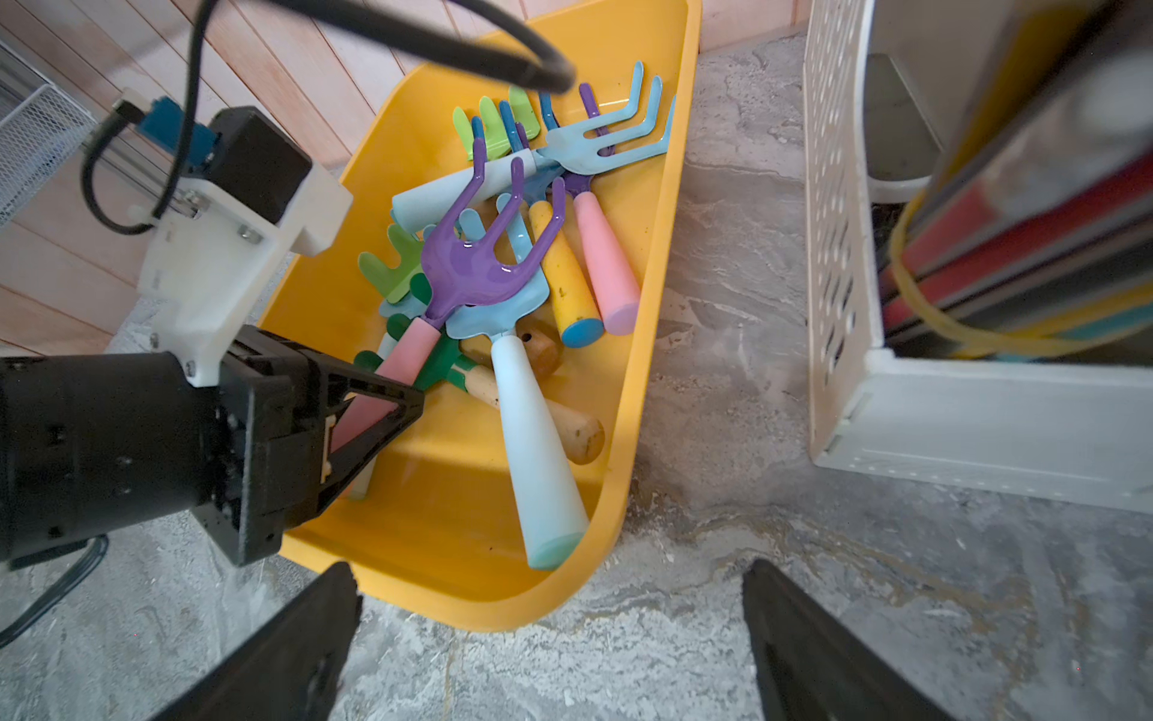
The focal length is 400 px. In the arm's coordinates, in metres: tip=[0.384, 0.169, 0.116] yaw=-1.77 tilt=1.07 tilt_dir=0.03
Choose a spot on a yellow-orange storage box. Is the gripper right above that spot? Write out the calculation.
Yellow-orange storage box: pixel (437, 512)
Spot straight below the gripper: (644, 604)
Gap right in the image ≈ -0.112 m
Gap up in the image ≈ 0.044 m
Image right, in the arm's axes = (cos(yaw), sin(yaw)) = (cos(-1.77), sin(-1.77)) = (-0.198, -0.980)
Image up, in the arm's axes = (-sin(yaw), cos(yaw)) = (0.980, -0.198)
Move = gap right * image right + gap up * image up = -0.112 * (-0.198, -0.980) + 0.044 * (0.980, -0.198) = (0.065, 0.101) m
Target = tip + move = (0.384, 0.169) + (0.065, 0.101) = (0.449, 0.270) m
Distance to move = sqrt(0.065^2 + 0.101^2) = 0.120 m
Lined up (within 0.02 m)? 0.120 >= 0.02, so no
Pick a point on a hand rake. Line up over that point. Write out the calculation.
Hand rake: pixel (474, 262)
Spot straight below the gripper: (644, 604)
Gap right in the image ≈ -0.072 m
Gap up in the image ≈ 0.164 m
Image right, in the arm's axes = (cos(yaw), sin(yaw)) = (cos(-1.77), sin(-1.77)) = (-0.198, -0.980)
Image up, in the arm's axes = (-sin(yaw), cos(yaw)) = (0.980, -0.198)
Move = gap right * image right + gap up * image up = -0.072 * (-0.198, -0.980) + 0.164 * (0.980, -0.198) = (0.175, 0.038) m
Target = tip + move = (0.384, 0.169) + (0.175, 0.038) = (0.559, 0.207) m
Distance to move = sqrt(0.175^2 + 0.038^2) = 0.179 m
Already lined up (within 0.02 m)? 0.179 >= 0.02, so no
